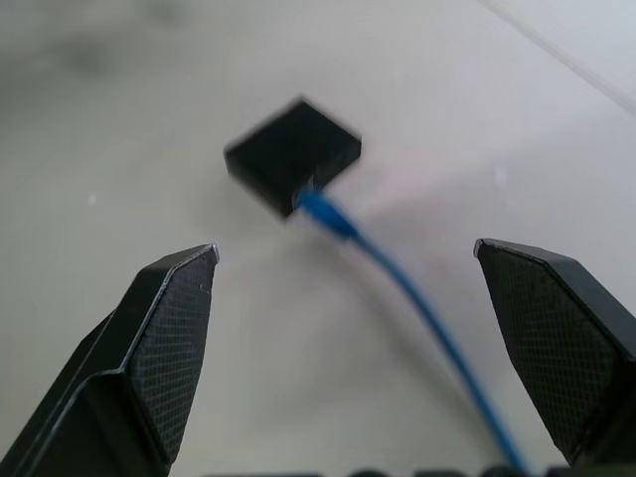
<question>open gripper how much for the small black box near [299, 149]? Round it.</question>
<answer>Around 5 cm across.</answer>
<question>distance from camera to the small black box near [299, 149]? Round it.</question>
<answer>Maybe 18 cm.</answer>
